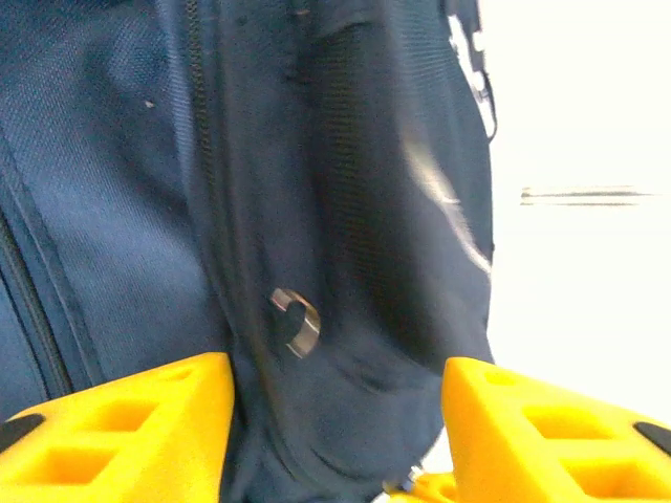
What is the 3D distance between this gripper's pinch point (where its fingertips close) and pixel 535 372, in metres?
0.76

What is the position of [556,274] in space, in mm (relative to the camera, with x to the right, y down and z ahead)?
(423, 46, 777)

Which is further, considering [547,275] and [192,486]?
[547,275]

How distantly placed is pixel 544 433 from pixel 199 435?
0.06m

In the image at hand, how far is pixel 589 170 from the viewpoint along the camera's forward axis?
2.384 feet

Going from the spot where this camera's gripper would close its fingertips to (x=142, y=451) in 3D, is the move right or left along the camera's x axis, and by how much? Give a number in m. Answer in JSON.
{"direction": "left", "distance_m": 0.028}

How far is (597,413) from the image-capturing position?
66 millimetres

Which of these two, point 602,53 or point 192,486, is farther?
point 602,53

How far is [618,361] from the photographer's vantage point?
0.67 meters

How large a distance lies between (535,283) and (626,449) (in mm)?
813

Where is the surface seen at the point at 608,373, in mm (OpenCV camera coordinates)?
(455, 205, 673)

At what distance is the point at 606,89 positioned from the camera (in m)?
0.54

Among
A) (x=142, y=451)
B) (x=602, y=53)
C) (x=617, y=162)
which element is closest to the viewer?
(x=142, y=451)

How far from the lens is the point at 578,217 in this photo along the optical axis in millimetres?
798

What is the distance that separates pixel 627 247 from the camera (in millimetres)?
729

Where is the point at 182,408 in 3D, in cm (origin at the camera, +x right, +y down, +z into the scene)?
(-2.5, 2.6, 6.7)

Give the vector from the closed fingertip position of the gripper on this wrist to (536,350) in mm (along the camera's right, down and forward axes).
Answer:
(368, 155, 649)

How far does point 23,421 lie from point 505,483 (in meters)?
0.07

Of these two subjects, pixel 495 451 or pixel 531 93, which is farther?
pixel 531 93

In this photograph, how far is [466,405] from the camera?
0.258ft

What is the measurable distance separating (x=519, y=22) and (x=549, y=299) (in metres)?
0.49

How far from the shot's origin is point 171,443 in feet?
0.20

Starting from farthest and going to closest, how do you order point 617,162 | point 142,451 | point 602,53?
point 617,162
point 602,53
point 142,451

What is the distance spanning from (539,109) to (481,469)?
0.67 m

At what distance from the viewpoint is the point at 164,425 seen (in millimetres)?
62

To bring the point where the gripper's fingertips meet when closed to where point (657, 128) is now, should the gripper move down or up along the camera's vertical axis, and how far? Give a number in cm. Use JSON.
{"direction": "up", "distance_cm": 20.3}
